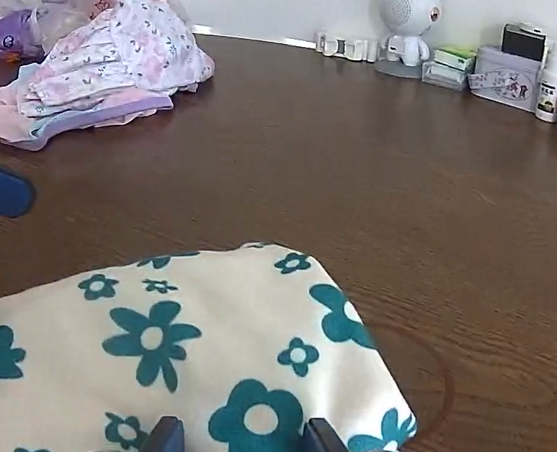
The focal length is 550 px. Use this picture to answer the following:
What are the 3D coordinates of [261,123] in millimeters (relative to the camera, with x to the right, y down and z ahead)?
(-16, -97, 510)

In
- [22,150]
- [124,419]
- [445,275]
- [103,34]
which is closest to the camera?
[124,419]

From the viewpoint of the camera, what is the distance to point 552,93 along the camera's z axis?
571 mm

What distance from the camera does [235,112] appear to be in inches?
21.36

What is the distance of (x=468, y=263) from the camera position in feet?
1.03

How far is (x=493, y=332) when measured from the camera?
10.17 inches

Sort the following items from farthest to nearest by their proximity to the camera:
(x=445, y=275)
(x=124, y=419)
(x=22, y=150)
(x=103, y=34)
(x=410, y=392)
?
1. (x=103, y=34)
2. (x=22, y=150)
3. (x=445, y=275)
4. (x=410, y=392)
5. (x=124, y=419)

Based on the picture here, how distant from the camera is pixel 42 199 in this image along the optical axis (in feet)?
1.22

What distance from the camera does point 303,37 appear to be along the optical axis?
0.85 meters

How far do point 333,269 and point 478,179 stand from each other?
18.9 cm

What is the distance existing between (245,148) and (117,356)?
1.046 ft

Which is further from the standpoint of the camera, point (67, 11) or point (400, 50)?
point (67, 11)

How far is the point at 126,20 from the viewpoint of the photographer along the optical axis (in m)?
0.51

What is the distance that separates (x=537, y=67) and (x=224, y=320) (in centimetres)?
58.2

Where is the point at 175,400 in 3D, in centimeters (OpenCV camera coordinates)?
(-2.8, 4.8, 14.4)

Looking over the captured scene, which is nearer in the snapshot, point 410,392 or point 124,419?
point 124,419

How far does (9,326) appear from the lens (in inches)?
6.12

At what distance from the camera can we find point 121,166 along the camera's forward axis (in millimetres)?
421

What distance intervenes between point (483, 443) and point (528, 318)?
9.6cm

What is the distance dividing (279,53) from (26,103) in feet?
1.40

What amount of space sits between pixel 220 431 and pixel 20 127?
414 mm

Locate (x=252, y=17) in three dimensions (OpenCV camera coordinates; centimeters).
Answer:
(-4.0, -35.8, 88.7)

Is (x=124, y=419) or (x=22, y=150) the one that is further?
(x=22, y=150)
